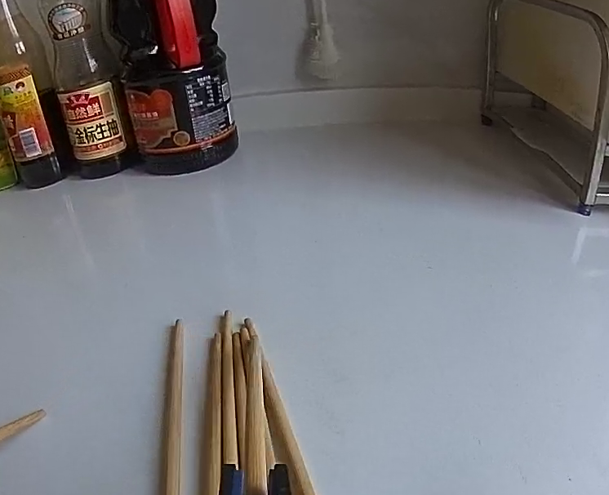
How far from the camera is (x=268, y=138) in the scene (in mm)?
527

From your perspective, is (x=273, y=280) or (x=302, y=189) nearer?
(x=273, y=280)

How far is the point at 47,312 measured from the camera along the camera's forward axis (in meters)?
0.30

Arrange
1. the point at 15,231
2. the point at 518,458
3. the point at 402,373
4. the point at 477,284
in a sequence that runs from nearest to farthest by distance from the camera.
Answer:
the point at 518,458 < the point at 402,373 < the point at 477,284 < the point at 15,231

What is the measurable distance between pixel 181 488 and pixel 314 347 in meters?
0.10

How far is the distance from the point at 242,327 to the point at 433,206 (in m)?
0.19

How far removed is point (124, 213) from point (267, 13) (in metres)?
0.26

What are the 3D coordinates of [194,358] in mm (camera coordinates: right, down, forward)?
(-59, 59, 261)

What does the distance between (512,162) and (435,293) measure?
0.794 feet

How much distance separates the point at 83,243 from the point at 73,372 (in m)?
0.15

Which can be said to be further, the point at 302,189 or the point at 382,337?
the point at 302,189

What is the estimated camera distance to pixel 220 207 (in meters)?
0.41

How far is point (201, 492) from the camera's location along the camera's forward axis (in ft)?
0.63

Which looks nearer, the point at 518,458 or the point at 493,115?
the point at 518,458

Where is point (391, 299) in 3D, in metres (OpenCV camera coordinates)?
(0.052, 0.030, 0.296)

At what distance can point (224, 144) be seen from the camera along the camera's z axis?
0.48 metres

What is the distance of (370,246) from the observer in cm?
34.4

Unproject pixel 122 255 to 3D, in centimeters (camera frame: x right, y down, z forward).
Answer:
(-13.4, 0.2, 35.7)

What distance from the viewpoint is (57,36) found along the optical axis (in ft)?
1.33

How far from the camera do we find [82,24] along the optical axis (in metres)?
0.41

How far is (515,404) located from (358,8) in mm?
432

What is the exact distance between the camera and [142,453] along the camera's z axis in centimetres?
20.9

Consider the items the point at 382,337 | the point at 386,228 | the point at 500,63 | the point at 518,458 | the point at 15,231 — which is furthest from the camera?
the point at 500,63
